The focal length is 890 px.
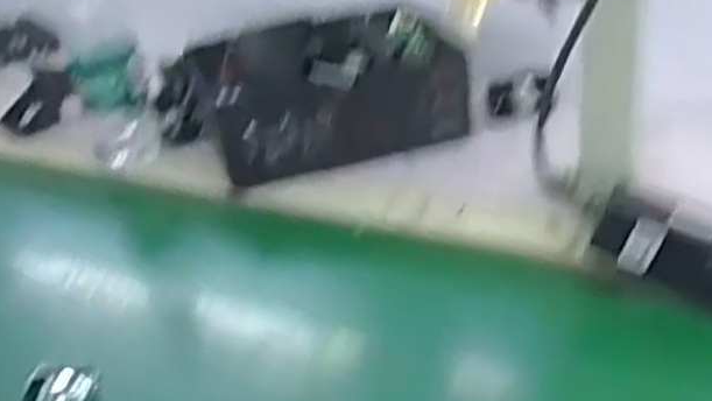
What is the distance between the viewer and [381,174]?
2.627ft

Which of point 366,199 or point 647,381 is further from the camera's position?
point 366,199

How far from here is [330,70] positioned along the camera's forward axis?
2.818 ft

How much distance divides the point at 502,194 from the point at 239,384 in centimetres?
32.4

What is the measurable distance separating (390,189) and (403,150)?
67 mm

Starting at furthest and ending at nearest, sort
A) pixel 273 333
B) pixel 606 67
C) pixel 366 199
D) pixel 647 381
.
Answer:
pixel 273 333 > pixel 366 199 > pixel 647 381 > pixel 606 67

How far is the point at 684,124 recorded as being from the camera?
74.0cm

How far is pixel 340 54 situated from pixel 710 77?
0.34 metres

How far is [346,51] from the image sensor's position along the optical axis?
2.878ft

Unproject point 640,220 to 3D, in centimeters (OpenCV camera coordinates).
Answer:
(18.9, 1.4, 59.2)

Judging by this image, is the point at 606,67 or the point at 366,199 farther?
the point at 366,199

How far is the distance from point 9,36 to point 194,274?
0.57 m

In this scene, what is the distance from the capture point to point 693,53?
73.3 cm

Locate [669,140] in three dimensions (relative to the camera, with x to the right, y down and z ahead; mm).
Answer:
(262, -50, 744)

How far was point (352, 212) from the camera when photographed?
756 mm

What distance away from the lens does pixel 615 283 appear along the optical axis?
2.054 feet

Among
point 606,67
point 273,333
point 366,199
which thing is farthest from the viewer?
point 273,333

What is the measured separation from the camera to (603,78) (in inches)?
23.74

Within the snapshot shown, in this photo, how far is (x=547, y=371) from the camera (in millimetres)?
722

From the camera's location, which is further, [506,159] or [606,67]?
[506,159]

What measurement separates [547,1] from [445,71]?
0.520 ft

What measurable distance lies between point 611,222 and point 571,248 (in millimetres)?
75

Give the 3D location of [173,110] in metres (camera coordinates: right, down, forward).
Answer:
(-0.197, -0.097, 0.958)
